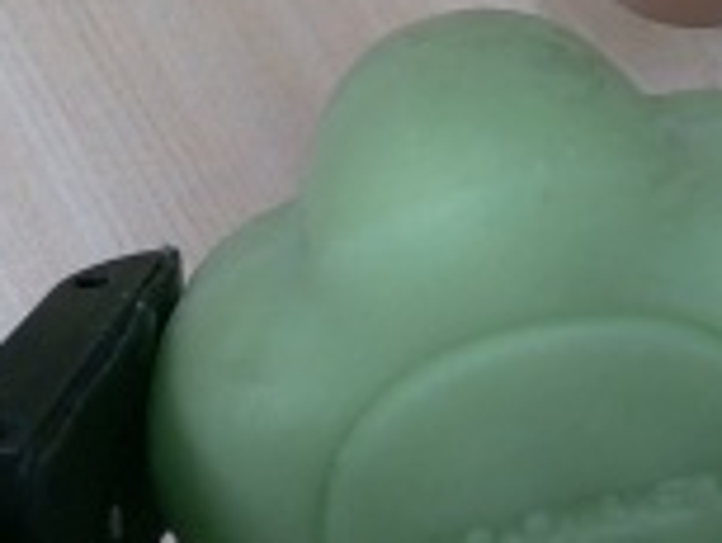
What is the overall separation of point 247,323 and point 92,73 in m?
0.107

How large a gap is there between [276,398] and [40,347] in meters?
0.020

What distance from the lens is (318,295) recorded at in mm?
73

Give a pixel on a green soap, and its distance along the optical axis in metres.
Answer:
[554, 403], 0.070 metres

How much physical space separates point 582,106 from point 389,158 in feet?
0.045

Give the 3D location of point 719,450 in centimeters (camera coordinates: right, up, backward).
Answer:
(2.5, -1.3, -7.2)

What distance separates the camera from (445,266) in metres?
0.067

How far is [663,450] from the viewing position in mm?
72

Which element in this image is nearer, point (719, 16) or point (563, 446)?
point (563, 446)

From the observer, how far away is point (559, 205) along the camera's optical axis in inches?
2.61

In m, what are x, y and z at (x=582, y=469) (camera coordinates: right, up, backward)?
(0.016, -0.014, -0.072)

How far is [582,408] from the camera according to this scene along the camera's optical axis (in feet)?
0.230

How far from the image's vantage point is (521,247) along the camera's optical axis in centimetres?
6.6

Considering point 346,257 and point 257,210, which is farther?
point 257,210

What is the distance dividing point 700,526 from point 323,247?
1.34 inches

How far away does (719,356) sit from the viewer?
6.9 centimetres

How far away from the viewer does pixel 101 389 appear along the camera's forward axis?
76 millimetres

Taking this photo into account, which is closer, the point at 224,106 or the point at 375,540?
the point at 375,540
